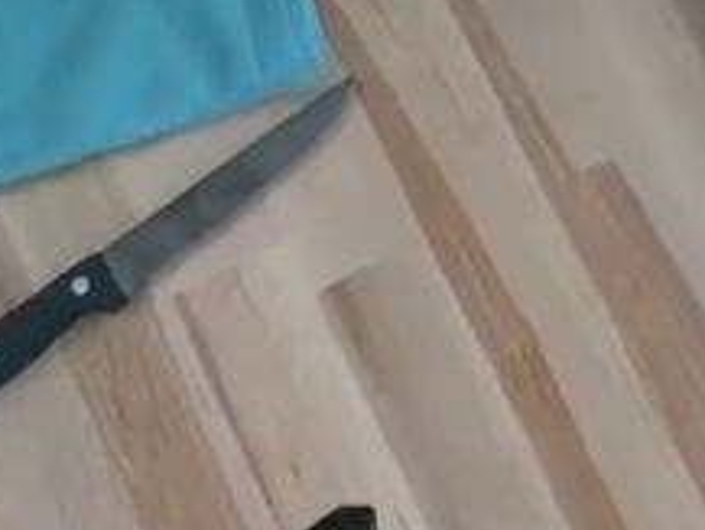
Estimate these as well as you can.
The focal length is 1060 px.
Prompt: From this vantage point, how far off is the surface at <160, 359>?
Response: roughly 37.8 cm

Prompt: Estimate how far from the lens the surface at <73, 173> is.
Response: roughly 39.7 cm

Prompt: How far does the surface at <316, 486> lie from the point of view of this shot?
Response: roughly 36.0 cm

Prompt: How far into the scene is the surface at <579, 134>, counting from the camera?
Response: roughly 37.0 cm

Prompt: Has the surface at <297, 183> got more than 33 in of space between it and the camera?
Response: no

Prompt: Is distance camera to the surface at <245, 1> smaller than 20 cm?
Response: no

